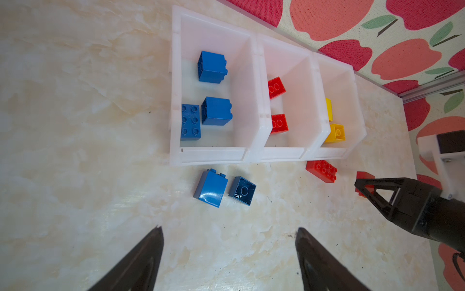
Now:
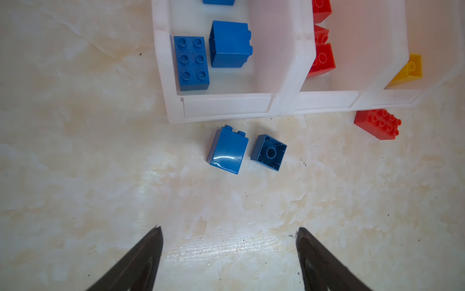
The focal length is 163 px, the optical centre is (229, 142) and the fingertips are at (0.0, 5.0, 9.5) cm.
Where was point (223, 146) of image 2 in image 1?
[208, 185]
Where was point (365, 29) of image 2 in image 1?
[305, 108]
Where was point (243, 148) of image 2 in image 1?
[223, 187]
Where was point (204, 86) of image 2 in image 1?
[196, 138]
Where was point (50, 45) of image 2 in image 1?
[80, 102]
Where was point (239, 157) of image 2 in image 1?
[220, 194]
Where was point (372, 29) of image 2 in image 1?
[308, 109]
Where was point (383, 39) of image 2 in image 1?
[314, 116]
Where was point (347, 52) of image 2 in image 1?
[295, 120]
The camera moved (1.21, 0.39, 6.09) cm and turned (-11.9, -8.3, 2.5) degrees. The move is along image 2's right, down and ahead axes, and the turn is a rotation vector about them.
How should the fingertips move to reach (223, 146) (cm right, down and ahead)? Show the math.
Same point in image 1: (208, 185)
Lens distortion: small, but non-square pixels can throw off triangulation
Depth by eye ≈ 16.7 cm
Right of the camera = (x − centre x) × depth ÷ focal length = (223 − 229) × 16.7 ÷ 163 = -0.6 cm
Down from the camera = (y − centre y) × depth ÷ focal length = (146 − 142) × 16.7 ÷ 163 = 0.4 cm
Offset = (right, down, depth) − fingertips = (-0.6, 0.4, 16.7) − (0.0, 5.0, 9.5) = (-0.6, -4.6, 7.2) cm
Between the fingers? no
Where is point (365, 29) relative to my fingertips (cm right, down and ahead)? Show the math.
Same point in image 1: (305, 108)
Lens distortion: small, but non-square pixels can throw off triangulation
Depth by eye ≈ 18.8 cm
Right of the camera ≈ 15.8 cm
Down from the camera ≈ -12.3 cm
Offset = (right, down, depth) − fingertips = (15.8, -12.3, 18.8) − (0.0, 5.0, 9.5) = (15.8, -17.3, 9.3) cm
Between the fingers? no
